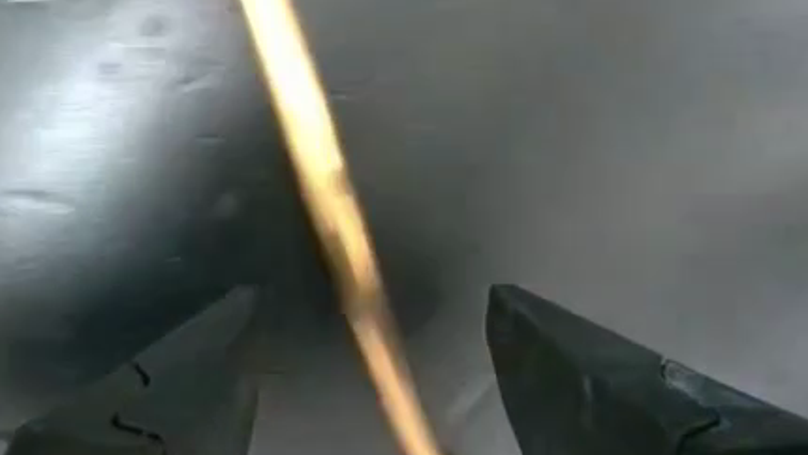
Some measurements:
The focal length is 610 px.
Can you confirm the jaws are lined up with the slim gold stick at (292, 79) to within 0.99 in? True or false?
false
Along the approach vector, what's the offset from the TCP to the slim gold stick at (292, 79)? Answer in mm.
12 mm
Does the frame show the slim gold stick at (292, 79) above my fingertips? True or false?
true
